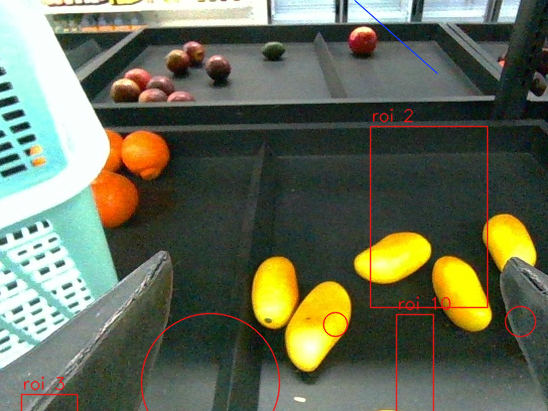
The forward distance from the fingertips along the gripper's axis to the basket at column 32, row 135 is 12.3 in.
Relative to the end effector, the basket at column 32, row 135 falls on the left.
